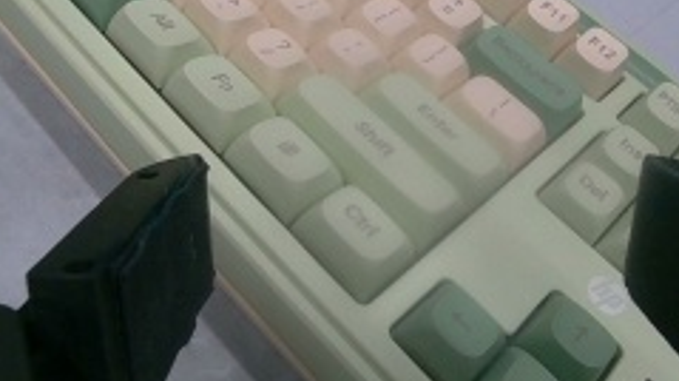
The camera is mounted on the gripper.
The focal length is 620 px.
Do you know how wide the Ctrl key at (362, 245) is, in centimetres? 2.2
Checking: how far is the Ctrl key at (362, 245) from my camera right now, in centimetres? 12.9
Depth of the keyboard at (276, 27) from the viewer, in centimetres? 16.8
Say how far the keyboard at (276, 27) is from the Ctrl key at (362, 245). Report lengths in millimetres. 71
